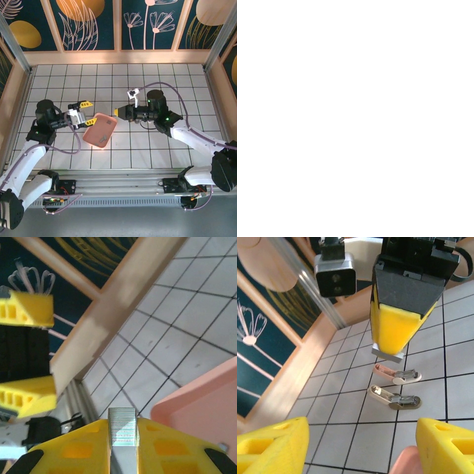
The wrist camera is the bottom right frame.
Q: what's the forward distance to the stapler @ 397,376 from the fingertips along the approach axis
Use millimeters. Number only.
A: 325
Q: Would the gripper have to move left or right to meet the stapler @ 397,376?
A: right
